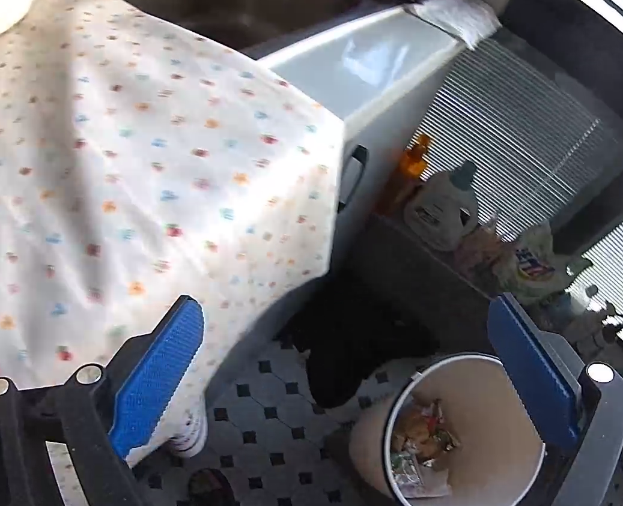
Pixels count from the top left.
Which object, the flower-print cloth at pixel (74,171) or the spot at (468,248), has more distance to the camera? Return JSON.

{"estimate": "spot at (468,248)"}

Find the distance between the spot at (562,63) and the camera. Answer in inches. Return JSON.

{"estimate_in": 20.0}

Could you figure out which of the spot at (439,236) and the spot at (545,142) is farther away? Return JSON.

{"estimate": "spot at (439,236)"}

